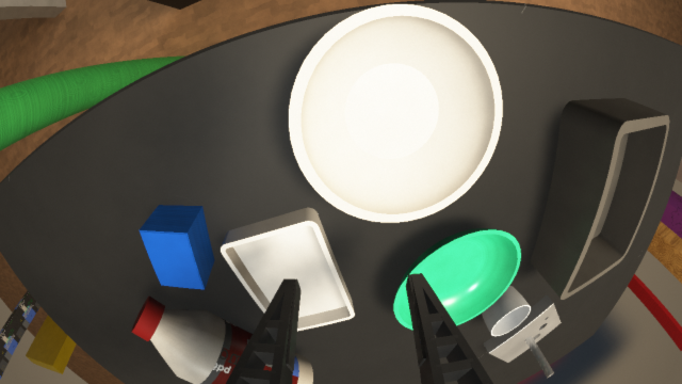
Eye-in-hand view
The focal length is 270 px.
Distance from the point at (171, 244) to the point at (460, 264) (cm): 18.4 centimeters
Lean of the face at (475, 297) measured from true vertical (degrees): 42 deg
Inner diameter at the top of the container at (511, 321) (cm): 4.2 centimeters
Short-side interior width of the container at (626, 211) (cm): 9.9 centimeters
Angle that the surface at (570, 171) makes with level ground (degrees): 90 deg
